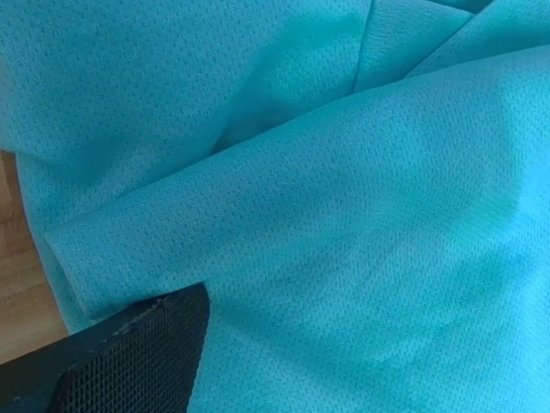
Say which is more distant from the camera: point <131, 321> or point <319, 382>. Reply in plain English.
Point <319, 382> is deeper.
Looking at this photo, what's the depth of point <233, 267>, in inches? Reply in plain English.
Point <233, 267> sits about 5.5 inches away.
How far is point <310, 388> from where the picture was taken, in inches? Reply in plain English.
The camera is 6.3 inches from point <310, 388>.
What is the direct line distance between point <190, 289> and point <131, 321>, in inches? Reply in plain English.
Straight line: 0.9 inches.
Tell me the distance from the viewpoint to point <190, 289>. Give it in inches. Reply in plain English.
Approximately 5.6 inches.
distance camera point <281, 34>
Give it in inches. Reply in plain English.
It's about 5.6 inches away.
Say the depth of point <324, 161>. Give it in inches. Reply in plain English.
Its depth is about 5.6 inches.
